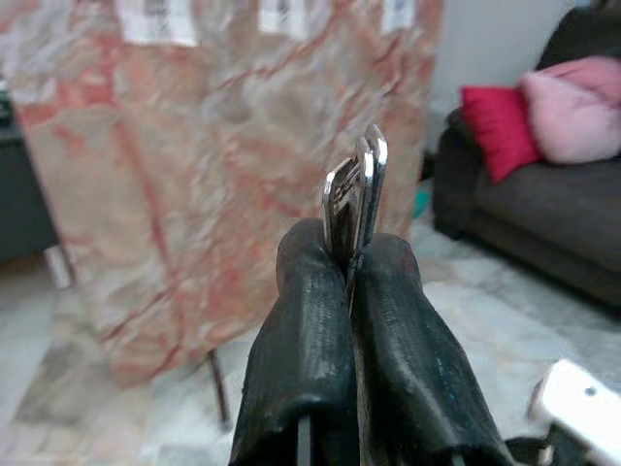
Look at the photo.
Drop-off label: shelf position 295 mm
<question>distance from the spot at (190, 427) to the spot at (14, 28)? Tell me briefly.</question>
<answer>Roughly 33.7 in.</answer>
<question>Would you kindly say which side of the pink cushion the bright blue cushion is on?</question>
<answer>The left, but it's red, not blue</answer>
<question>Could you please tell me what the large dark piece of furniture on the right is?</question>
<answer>A sofa</answer>
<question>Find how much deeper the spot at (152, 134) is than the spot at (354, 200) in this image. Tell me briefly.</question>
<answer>Approximately 21.0 in.</answer>
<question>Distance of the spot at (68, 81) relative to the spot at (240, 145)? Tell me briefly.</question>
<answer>Roughly 11.0 in.</answer>
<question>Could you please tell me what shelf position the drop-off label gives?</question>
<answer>The label gives a shelf position of 295 mm.</answer>
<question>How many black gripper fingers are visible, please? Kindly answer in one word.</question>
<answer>Two</answer>
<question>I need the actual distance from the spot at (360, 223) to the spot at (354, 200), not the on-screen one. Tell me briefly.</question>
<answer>Somewhere around 0.2 in.</answer>
